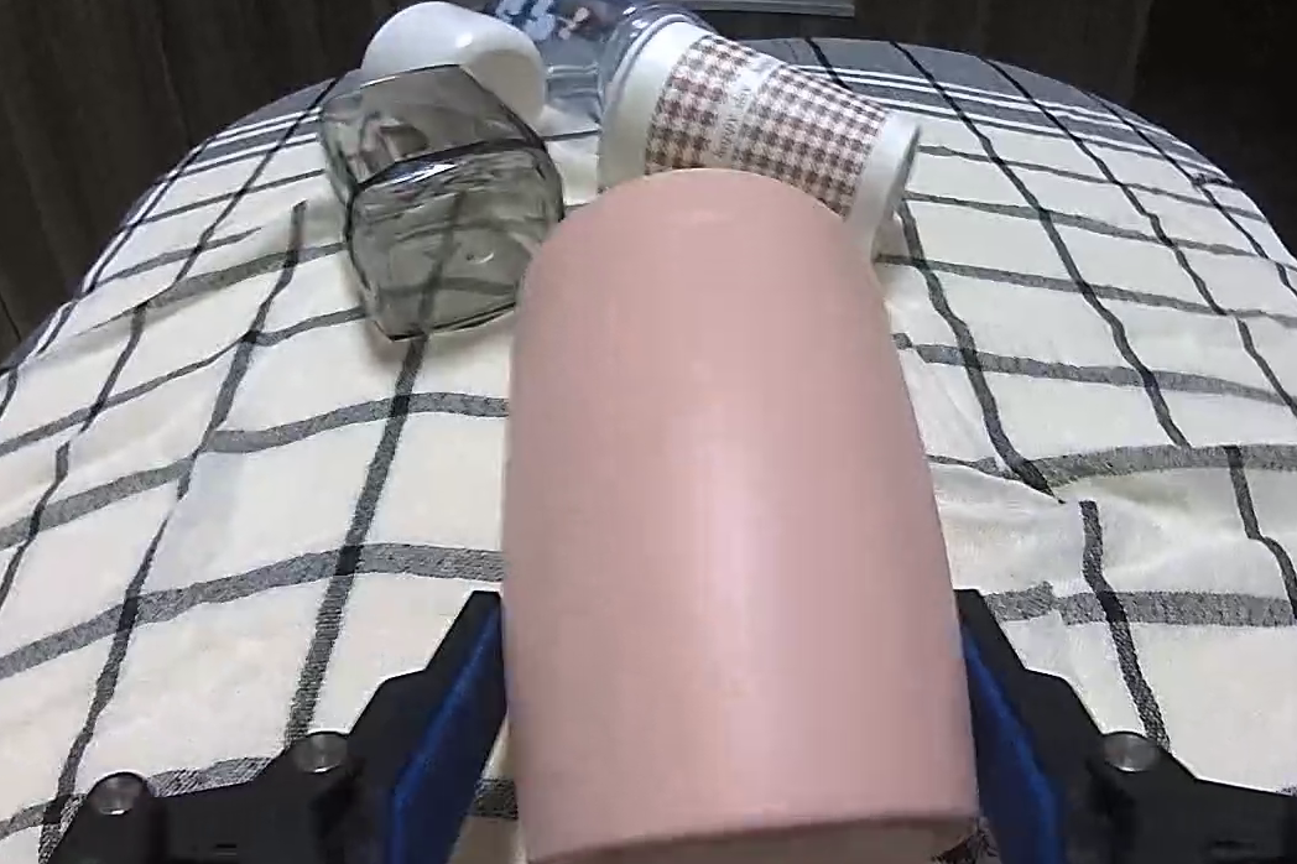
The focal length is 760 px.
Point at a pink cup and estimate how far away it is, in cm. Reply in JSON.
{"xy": [734, 672], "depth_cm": 7.9}
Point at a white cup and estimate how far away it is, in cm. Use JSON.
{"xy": [425, 35], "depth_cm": 27.7}
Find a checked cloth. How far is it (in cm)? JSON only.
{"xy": [212, 510], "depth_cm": 16.0}
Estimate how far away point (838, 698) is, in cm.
7.8
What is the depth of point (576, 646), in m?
0.087
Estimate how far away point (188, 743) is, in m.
0.114
